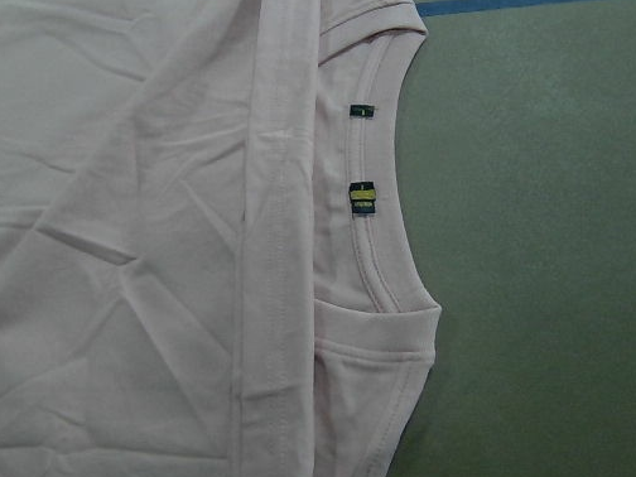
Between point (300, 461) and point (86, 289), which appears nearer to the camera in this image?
point (300, 461)

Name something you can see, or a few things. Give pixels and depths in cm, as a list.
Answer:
- ribbed collar (385,242): 27.1 cm

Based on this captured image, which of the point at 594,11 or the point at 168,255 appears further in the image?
the point at 594,11

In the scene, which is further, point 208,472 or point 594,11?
point 594,11

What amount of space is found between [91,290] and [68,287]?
1.2cm

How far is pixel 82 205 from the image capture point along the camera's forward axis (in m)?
0.300

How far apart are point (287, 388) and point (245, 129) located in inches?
5.39

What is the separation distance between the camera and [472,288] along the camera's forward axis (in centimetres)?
25.9

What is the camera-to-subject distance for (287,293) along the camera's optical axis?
0.262 metres

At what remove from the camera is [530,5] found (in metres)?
0.313

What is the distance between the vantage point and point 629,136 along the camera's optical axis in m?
0.276

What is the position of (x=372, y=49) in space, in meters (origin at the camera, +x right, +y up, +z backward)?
(0.030, 0.102, -0.315)

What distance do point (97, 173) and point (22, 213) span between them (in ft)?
0.149

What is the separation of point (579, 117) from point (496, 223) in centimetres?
6.9

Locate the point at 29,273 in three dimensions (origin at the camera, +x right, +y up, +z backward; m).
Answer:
(-0.145, -0.017, -0.290)

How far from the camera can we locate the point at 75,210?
300 mm

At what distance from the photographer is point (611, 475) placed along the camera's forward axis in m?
0.224

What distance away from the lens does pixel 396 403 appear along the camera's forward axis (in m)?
0.242
